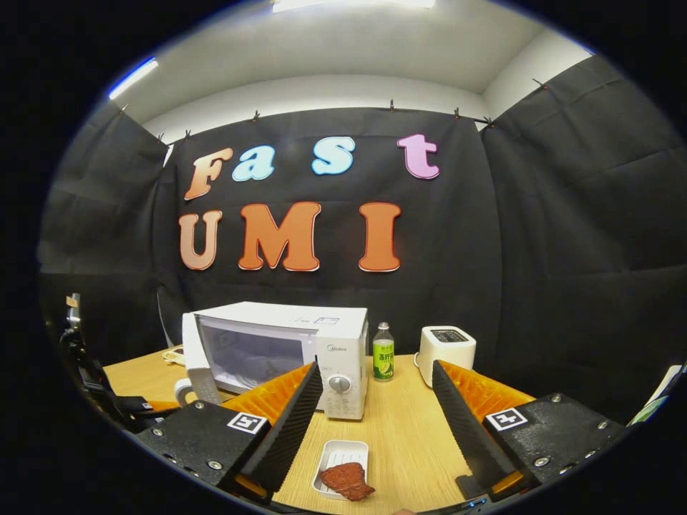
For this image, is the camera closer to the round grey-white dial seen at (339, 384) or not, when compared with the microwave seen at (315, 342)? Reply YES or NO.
YES

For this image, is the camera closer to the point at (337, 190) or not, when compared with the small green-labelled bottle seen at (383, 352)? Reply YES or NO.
NO

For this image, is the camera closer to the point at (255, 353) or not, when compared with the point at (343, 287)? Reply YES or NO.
YES

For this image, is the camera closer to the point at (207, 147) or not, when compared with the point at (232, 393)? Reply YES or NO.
NO

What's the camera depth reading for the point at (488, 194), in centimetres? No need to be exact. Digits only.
85

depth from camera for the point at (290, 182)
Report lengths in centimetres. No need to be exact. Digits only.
92

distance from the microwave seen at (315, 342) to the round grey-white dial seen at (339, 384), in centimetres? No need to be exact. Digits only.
10

